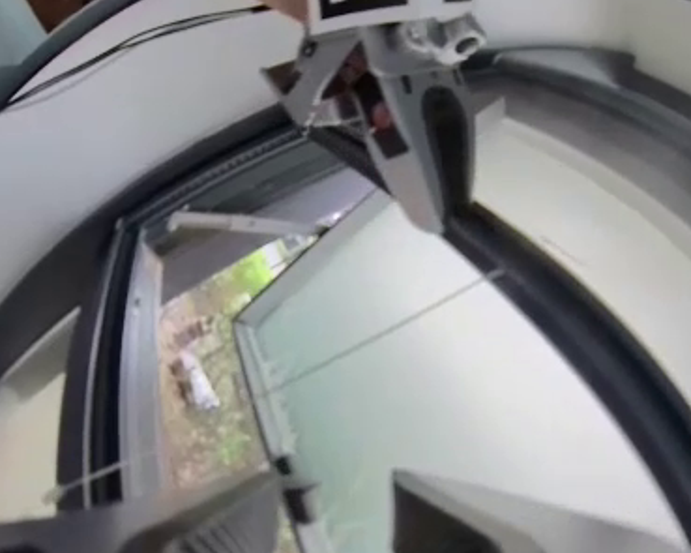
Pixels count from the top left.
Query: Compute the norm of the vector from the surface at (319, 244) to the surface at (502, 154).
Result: 411 mm
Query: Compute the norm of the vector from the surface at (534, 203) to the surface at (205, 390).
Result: 1937 mm
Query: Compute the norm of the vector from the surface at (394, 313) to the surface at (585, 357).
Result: 350 mm
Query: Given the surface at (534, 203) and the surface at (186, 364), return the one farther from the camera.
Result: The surface at (186, 364)
